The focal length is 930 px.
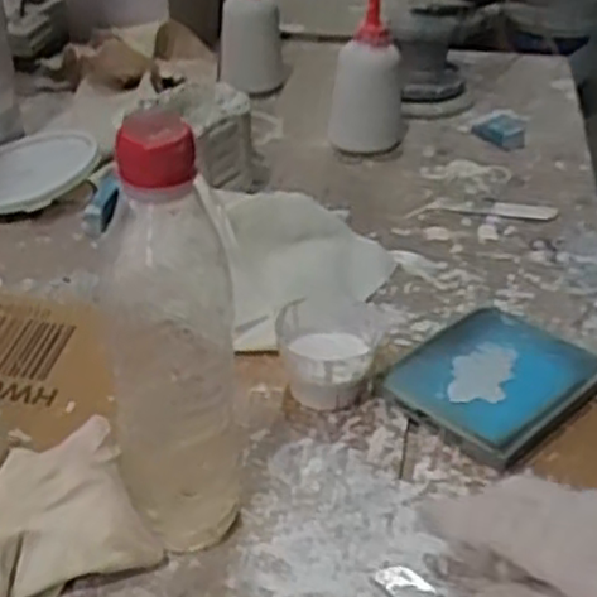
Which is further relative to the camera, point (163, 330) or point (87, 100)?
point (87, 100)

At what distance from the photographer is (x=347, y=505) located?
503mm

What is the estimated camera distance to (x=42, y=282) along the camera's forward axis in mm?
680

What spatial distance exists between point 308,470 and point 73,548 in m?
0.139

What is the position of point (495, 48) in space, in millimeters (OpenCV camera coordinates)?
(222, -282, 1072)

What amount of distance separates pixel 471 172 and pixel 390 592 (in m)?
0.477

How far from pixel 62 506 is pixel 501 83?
28.51 inches

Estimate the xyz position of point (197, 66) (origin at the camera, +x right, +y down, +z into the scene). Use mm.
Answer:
(-109, -250, 1009)

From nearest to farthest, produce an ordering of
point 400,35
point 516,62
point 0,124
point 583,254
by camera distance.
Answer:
point 583,254, point 0,124, point 400,35, point 516,62

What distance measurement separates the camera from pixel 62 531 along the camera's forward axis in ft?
1.554

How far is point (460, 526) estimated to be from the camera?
40.2 centimetres

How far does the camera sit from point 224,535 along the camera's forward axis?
1.587ft

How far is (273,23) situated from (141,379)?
60.9 cm

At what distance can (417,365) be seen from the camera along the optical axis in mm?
574

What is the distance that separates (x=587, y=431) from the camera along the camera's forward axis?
0.563 meters

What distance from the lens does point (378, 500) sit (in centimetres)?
50.8

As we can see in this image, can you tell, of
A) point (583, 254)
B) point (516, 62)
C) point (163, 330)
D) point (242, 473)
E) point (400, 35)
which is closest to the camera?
point (163, 330)

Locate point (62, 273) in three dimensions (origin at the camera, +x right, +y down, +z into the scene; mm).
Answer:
(-178, -19, 697)

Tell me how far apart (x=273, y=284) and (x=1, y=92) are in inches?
13.67

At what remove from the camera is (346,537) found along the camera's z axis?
1.594ft

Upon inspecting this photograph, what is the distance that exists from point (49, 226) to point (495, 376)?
0.377 m

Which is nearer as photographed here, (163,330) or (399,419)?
(163,330)

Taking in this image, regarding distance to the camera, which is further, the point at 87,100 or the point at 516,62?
the point at 516,62
